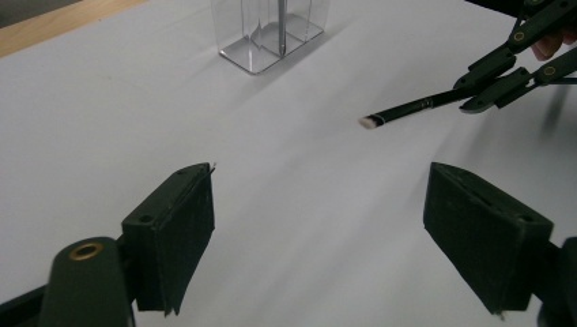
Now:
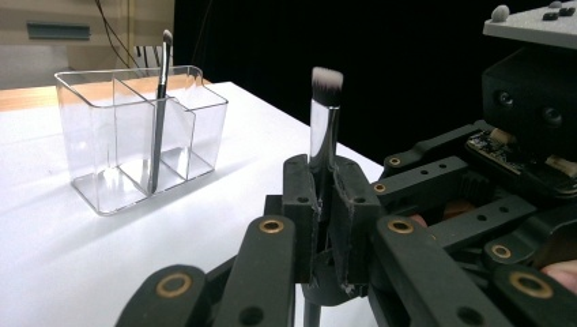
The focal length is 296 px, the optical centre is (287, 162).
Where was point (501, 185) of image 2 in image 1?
out of view
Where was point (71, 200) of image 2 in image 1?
[226, 67]
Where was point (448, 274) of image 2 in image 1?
on the gripper
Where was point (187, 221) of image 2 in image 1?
[317, 74]
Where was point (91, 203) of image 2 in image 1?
[243, 67]
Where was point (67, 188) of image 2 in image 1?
[218, 58]
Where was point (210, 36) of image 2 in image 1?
out of view
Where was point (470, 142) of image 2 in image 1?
out of view
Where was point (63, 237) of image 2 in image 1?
[235, 93]
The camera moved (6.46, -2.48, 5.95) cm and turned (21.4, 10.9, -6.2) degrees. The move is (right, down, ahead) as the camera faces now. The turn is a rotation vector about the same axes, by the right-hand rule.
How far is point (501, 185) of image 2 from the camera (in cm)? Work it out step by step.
Same point in image 1: out of view, so can't triangulate
Estimated depth ≈ 12.9 cm
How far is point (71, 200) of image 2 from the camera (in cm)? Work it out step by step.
Same point in image 1: (226, 67)
Lens distortion: small
With the camera's turn undone = (226, 67) rotated by (-21.4, -10.9, 6.2) degrees = (174, 170)
Disparity in x = 174 - 71 = 103 px
Pixels from centre = 174 - 287 = -113 px
Depth = (focal length × move right - pixels from centre × move ahead) / disparity = (296 × 6.46 - (-113) × 5.95) / 103 = (1912.16 - (-672.35)) / 103 = 2584.51 / 103 = 25.1 cm
